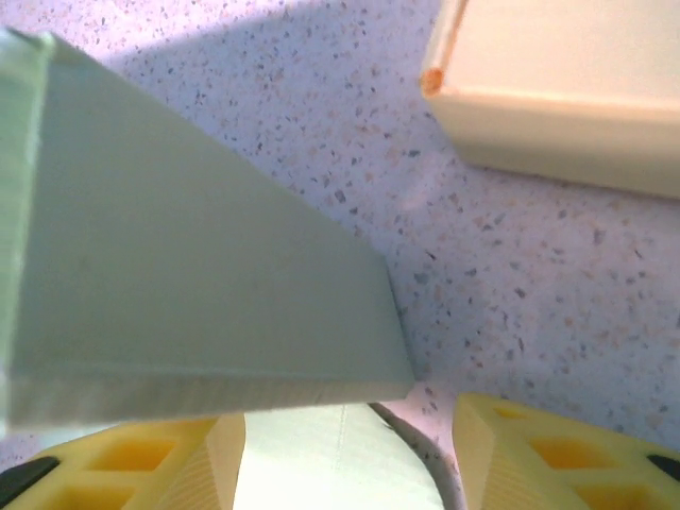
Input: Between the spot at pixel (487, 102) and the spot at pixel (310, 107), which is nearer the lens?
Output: Going with the spot at pixel (487, 102).
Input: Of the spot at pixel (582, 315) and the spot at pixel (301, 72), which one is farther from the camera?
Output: The more distant is the spot at pixel (301, 72).
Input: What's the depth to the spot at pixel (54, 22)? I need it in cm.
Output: It's 26.8 cm away.
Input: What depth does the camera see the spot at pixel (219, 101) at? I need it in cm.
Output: The camera is 17.8 cm from the spot at pixel (219, 101).
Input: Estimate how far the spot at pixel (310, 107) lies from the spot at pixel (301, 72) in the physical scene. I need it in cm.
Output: Roughly 1.6 cm.
